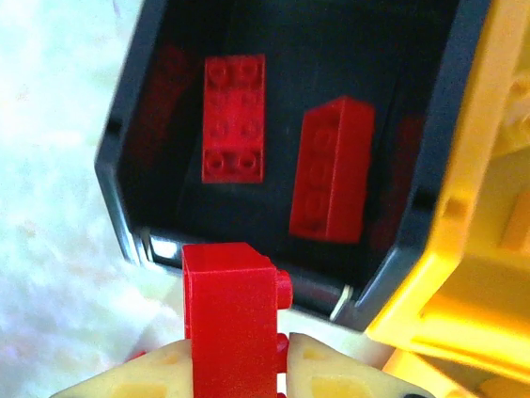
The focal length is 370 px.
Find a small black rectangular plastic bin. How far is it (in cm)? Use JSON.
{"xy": [393, 49], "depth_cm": 19.4}
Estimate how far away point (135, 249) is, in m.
0.17
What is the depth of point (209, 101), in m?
0.19
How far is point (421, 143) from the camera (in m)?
0.12
